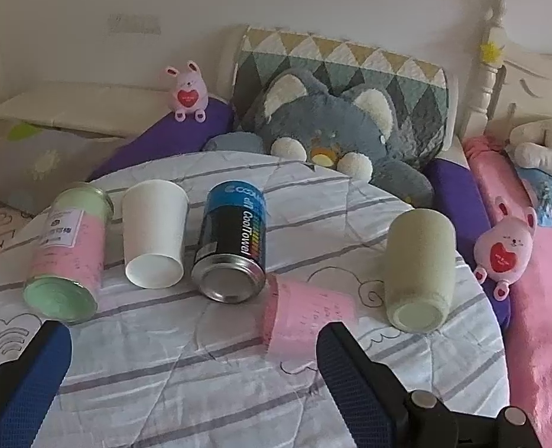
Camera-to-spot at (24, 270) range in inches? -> 11.9 inches
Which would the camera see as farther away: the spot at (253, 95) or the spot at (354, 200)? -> the spot at (253, 95)
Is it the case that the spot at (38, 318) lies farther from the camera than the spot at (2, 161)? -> no
